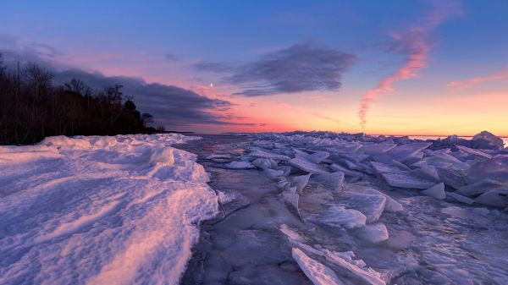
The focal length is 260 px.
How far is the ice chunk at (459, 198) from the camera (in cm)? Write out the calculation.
Edge pixels: (446, 194), (473, 201)
True size ≈ 40.4 cm
Apparent size = sqrt((473 - 446)^2 + (201 - 194)^2) = 28 px
Distance from the camera = focal length * true size / apparent size = 260 * 40.4 / 28 = 375.1 cm
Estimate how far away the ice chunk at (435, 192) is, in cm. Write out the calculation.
Edge pixels: (421, 192), (445, 192)
True size ≈ 36.7 cm
Apparent size = 445 - 421 = 24 px
Distance from the camera = focal length * true size / apparent size = 260 * 36.7 / 24 = 397.6 cm
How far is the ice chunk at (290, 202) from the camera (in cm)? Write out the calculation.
Edge pixels: (286, 189), (301, 218)
True size ≈ 40.9 cm
Apparent size = sqrt((301 - 286)^2 + (218 - 189)^2) = 33 px
Distance from the camera = focal length * true size / apparent size = 260 * 40.9 / 33 = 322.2 cm
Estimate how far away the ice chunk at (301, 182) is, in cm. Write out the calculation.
Edge pixels: (310, 173), (298, 192)
True size ≈ 36.9 cm
Apparent size = sqrt((310 - 298)^2 + (192 - 173)^2) = 22 px
Distance from the camera = focal length * true size / apparent size = 260 * 36.9 / 22 = 436.1 cm
